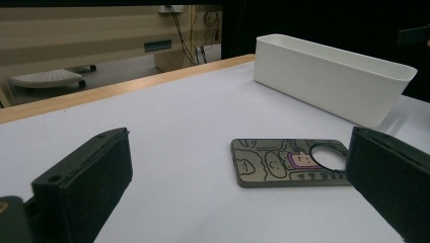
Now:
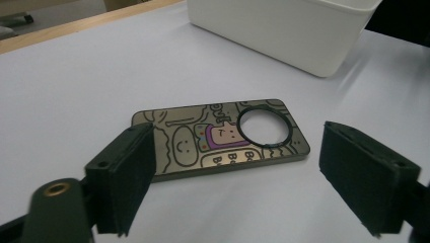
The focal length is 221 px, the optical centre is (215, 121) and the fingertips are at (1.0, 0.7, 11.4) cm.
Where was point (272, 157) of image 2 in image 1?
[341, 179]
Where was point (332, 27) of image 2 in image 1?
[377, 91]
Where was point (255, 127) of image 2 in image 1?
[323, 157]
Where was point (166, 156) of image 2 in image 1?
[263, 170]
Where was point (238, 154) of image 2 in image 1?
[316, 174]
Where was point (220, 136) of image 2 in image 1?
[299, 160]
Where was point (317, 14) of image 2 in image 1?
[365, 81]
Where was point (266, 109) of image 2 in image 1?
[329, 146]
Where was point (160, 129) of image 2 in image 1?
[254, 152]
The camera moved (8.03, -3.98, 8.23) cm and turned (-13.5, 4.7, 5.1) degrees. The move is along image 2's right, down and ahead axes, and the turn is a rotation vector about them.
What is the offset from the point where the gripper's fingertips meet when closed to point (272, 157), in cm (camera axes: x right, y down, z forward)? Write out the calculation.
Match in image 1: (341, 179)
Lens distortion: small
With the camera's turn undone = (341, 179) rotated by (13.5, -4.7, -5.1) degrees = (317, 115)
Shift in x = 317 - 272 = 45 px
Pixels from centre = 317 - 215 = 102 px
Depth = (focal length * move right - pixels from centre * move ahead) / shift = (221 * 8.03 - 102 * 8.23) / 45 = (1774.63 - 839.46) / 45 = 935.17 / 45 = 20.8 cm
Right of the camera = (x - centre x) * depth / focal length = (272 - 215) * 20.8 / 221 = 5.4 cm
Down from the camera = (y - centre y) * depth / focal length = (157 - 121) * 20.8 / 221 = 3.4 cm
From the fingertips = (right, down, depth) - fingertips = (5.4, 3.4, 20.8) - (1.0, 0.7, 11.4) = (4.4, 2.7, 9.4) cm
Between the fingers? no
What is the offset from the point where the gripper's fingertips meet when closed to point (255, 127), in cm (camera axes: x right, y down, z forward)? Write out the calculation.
Match in image 1: (323, 157)
Lens distortion: small
With the camera's turn undone = (323, 157) rotated by (13.5, -4.7, -5.1) degrees = (301, 96)
Shift in x = 301 - 255 = 46 px
Pixels from centre = 301 - 215 = 86 px
Depth = (focal length * move right - pixels from centre * move ahead) / shift = (221 * 8.03 - 86 * 8.23) / 46 = (1774.63 - 707.78) / 46 = 1066.85 / 46 = 23.2 cm
Right of the camera = (x - centre x) * depth / focal length = (255 - 215) * 23.2 / 221 = 4.2 cm
Down from the camera = (y - centre y) * depth / focal length = (127 - 121) * 23.2 / 221 = 0.6 cm
From the fingertips = (right, down, depth) - fingertips = (4.2, 0.6, 23.2) - (1.0, 0.7, 11.4) = (3.2, -0.1, 11.8) cm
Between the fingers? no
